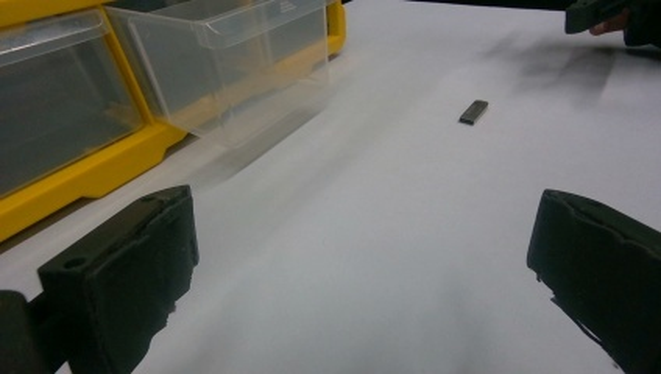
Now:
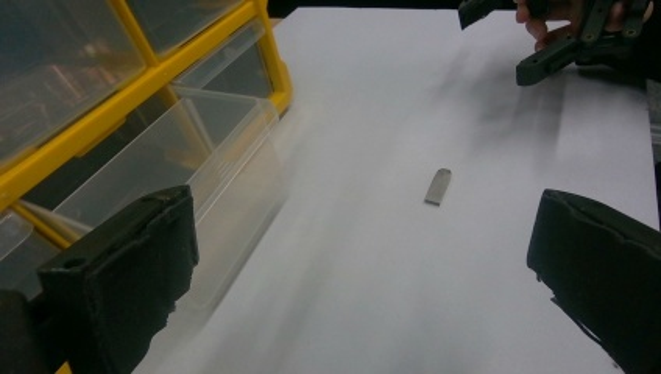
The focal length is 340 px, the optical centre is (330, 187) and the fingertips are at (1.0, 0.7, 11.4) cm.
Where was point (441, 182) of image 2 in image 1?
[477, 109]
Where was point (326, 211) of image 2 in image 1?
[361, 119]
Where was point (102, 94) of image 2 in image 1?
out of view
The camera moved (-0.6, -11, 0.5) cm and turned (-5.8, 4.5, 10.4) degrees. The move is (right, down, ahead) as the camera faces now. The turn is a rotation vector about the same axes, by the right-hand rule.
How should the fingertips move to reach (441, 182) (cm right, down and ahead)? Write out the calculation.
In image 1: (477, 109)
Lens distortion: small
Without the rotation = (477, 109) rotated by (5.8, -4.5, -10.4) degrees = (431, 51)
Disparity in y = 51 - 182 = -131 px
Pixels from centre = 51 - 187 = -136 px
Depth = (focal length × move down - pixels from centre × move ahead) / disparity = (340 × (-11) - (-136) × 0.5) / (-131) = (-3740 - (-68)) / (-131) = -3672 / (-131) = 28.0 cm
Right of the camera = (x - centre x) × depth / focal length = (441 - 330) × 28.0 / 340 = 9.1 cm
Down from the camera = (y - centre y) × depth / focal length = (182 - 187) × 28.0 / 340 = -0.4 cm
From the fingertips = (right, down, depth) - fingertips = (9.1, -0.4, 28.0) - (1.0, 0.7, 11.4) = (8.1, -1.1, 16.6) cm
Between the fingers? no
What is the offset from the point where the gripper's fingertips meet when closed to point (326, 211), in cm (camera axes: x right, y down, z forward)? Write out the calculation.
In image 1: (361, 119)
Lens distortion: small
Without the rotation = (361, 119) rotated by (5.8, -4.5, -10.4) degrees = (319, 81)
Disparity in y = 81 - 211 = -130 px
Pixels from centre = 81 - 187 = -106 px
Depth = (focal length × move down - pixels from centre × move ahead) / disparity = (340 × (-11) - (-106) × 0.5) / (-130) = (-3740 - (-53)) / (-130) = -3687 / (-130) = 28.4 cm
Right of the camera = (x - centre x) × depth / focal length = (326 - 330) × 28.4 / 340 = -0.3 cm
Down from the camera = (y - centre y) × depth / focal length = (211 - 187) × 28.4 / 340 = 2.0 cm
From the fingertips = (right, down, depth) - fingertips = (-0.3, 2.0, 28.4) - (1.0, 0.7, 11.4) = (-1.3, 1.3, 17.0) cm
Between the fingers? no
